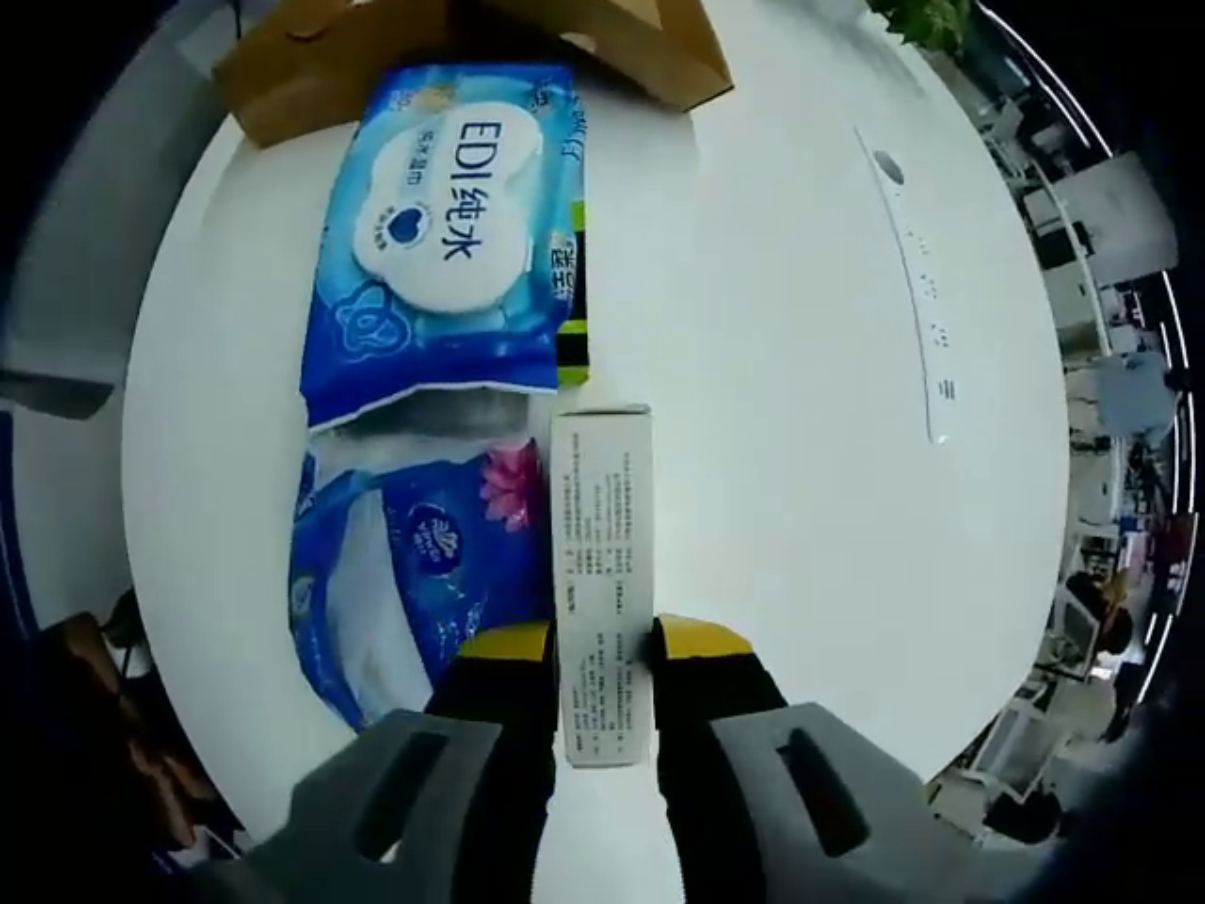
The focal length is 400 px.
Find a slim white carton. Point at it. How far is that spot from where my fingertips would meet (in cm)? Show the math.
Where the fingertips would meet: at (638, 607), depth ≈ 12.8 cm
Slim white carton: at (603, 565), depth ≈ 10.8 cm
Ahead = object depth − fingertip depth = 10.8 − 12.8 = -2.0 cm
Right of the fingertips ≈ -1.2 cm
Down from the fingertips ≈ -2.1 cm
Straight-line distance = √(ahead² + right² + down²) = √((-2.0)² + (-1.2)² + (-2.1)²) = 3.1 cm
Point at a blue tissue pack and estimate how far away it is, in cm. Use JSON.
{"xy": [405, 565], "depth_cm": 9.9}
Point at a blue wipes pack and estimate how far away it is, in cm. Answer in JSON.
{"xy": [452, 236], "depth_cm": 12.7}
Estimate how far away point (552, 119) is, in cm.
13.3
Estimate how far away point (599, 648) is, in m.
0.103
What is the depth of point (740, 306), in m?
0.185
